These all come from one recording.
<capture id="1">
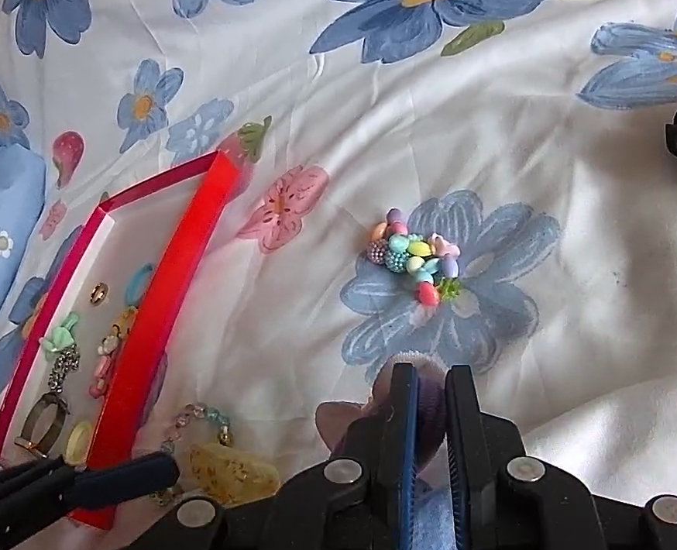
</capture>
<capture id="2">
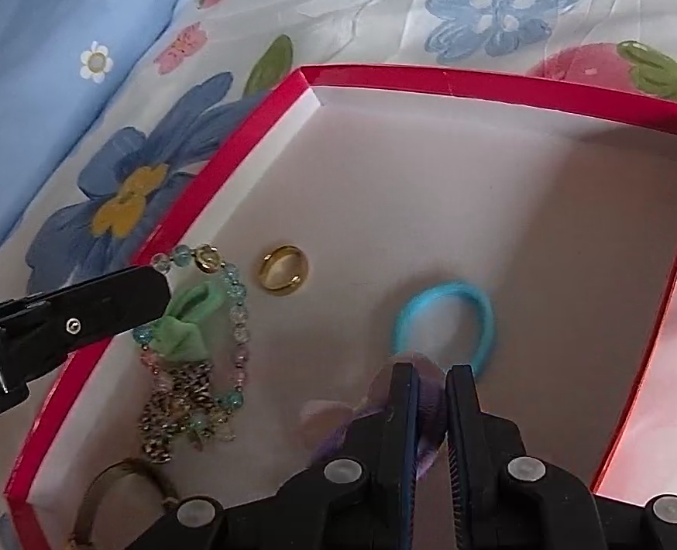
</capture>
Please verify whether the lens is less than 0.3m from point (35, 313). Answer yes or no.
yes

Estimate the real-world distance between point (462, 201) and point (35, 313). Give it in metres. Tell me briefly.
Measured point to point, point (462, 201) and point (35, 313) are 0.159m apart.

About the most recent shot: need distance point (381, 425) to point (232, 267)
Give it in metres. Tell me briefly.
The real-world distance between point (381, 425) and point (232, 267) is approximately 0.142m.

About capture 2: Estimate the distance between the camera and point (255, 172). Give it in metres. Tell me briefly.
Point (255, 172) has a depth from the camera of 0.251m.

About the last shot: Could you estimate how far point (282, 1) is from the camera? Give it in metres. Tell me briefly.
The camera's distance to point (282, 1) comes out to 0.413m.

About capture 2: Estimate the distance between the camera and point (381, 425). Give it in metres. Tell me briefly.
Judging by eye, point (381, 425) is 0.096m from the camera.

